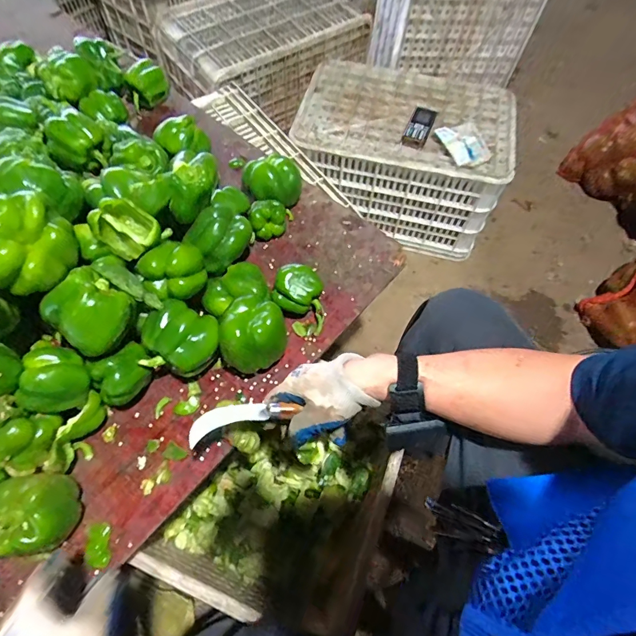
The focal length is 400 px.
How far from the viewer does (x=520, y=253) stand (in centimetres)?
110.3

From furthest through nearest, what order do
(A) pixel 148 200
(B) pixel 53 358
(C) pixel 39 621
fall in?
(A) pixel 148 200
(B) pixel 53 358
(C) pixel 39 621

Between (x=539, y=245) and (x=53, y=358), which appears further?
(x=539, y=245)

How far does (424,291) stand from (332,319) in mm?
525

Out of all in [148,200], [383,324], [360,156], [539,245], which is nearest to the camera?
[148,200]

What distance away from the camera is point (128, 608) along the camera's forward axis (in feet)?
2.30

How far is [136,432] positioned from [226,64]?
33.15 inches

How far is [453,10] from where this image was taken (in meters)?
0.93

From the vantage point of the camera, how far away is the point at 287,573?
603 millimetres

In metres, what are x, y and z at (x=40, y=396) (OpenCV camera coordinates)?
(-0.317, 0.090, 0.452)

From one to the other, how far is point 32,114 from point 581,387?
0.84m

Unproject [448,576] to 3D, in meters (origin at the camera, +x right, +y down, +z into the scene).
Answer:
(0.134, 0.265, 0.404)

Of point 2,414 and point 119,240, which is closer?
point 2,414

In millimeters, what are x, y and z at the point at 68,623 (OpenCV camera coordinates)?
(-187, 230, 297)

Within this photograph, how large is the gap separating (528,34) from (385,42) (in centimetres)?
37.0

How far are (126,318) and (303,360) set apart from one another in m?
0.24

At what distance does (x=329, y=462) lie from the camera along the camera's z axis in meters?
0.65

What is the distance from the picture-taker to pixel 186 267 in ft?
1.68

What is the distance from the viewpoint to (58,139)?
589 millimetres

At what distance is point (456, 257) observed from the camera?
105.8 cm

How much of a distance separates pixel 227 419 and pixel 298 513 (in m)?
0.27

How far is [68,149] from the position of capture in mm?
594
